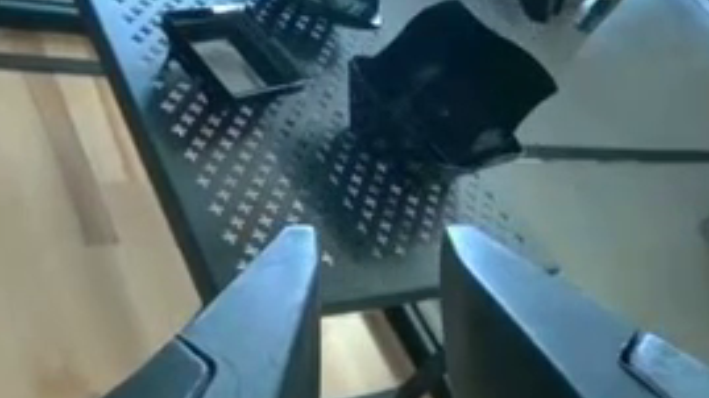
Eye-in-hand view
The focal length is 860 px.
Input: Check whether the distance from the camera to point (x=591, y=72) exceeds 8 m.
(A) No
(B) Yes
Output: A
Input: Check whether the distance from the camera to point (x=628, y=101) exceeds 4.9 m.
(A) Yes
(B) No
Output: B
Input: Check whether the distance from the camera to point (x=528, y=148) exceeds 2 m.
(A) Yes
(B) No
Output: A
Input: Check whether the distance from the camera to point (x=628, y=254) exceeds 4 m.
(A) Yes
(B) No
Output: B
